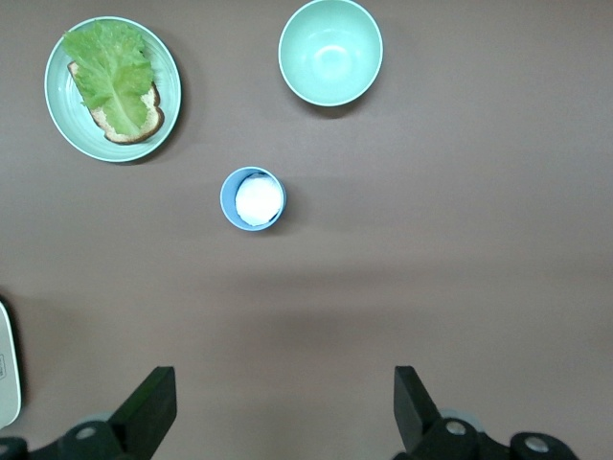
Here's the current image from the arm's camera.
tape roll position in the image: Not in the image.
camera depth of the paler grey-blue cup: 0.56 m.
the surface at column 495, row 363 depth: 0.57 m.
